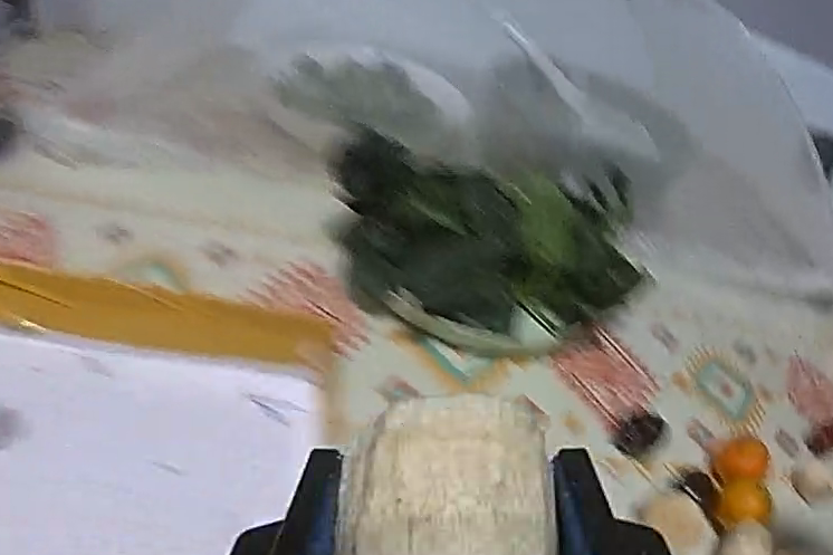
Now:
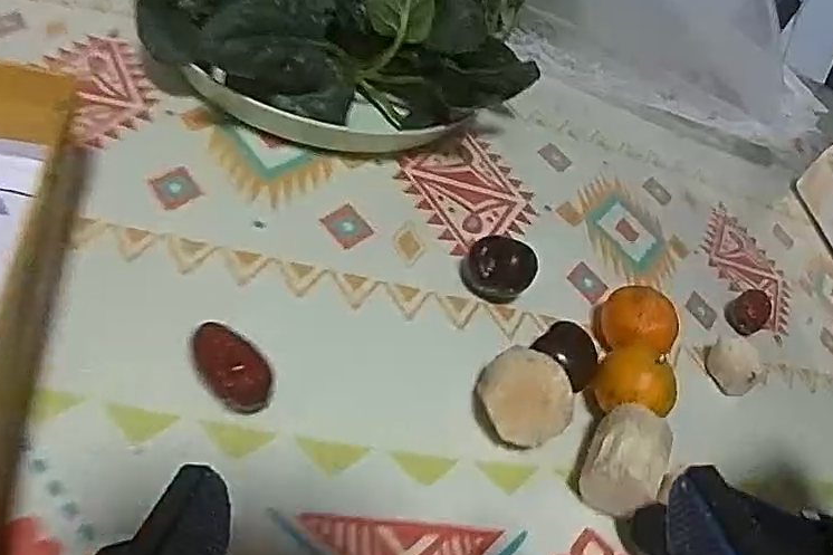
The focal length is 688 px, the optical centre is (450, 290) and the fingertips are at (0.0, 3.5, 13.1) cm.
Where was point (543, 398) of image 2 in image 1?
[682, 523]
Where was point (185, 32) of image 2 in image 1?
[379, 266]
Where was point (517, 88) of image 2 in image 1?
[635, 292]
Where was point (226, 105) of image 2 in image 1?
[418, 322]
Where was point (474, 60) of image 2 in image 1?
[605, 277]
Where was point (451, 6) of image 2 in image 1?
[585, 238]
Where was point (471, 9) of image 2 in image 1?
[597, 234]
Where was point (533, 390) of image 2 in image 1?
[674, 519]
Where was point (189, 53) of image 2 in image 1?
[383, 282]
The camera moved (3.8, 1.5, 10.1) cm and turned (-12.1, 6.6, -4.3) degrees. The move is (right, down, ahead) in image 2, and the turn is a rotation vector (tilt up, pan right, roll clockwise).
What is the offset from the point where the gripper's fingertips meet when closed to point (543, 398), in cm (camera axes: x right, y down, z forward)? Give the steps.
Same point in image 1: (682, 523)
Lens distortion: too large to triangulate
Depth: about 22.4 cm
Right of the camera = (x - centre x) * depth / focal length = (543 - 450) * 22.4 / 688 = 3.0 cm
Down from the camera = (y - centre y) * depth / focal length = (398 - 290) * 22.4 / 688 = 3.5 cm
Offset = (right, down, depth) - fingertips = (3.0, 3.5, 22.4) - (0.0, 3.5, 13.1) = (3.0, 0.0, 9.3) cm
Between the fingers? no
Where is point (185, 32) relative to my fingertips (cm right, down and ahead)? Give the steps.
Same point in image 1: (379, 266)
Lens distortion: too large to triangulate
Depth: about 26.3 cm
Right of the camera: about -11.3 cm
Down from the camera: about -11.0 cm
Offset = (right, down, depth) - fingertips = (-11.3, -11.0, 26.3) - (0.0, 3.5, 13.1) = (-11.3, -14.5, 13.2) cm
Between the fingers? no
